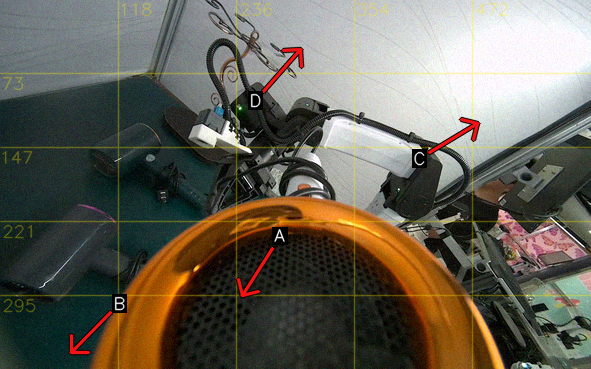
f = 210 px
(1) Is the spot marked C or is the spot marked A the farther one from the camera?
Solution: The spot marked C
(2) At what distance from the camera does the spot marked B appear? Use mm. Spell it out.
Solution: Two hundred seventy-nine millimetres
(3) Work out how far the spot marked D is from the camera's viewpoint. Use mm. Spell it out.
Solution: Six hundred six millimetres
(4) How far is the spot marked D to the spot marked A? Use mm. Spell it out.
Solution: Six hundred sixty-six millimetres
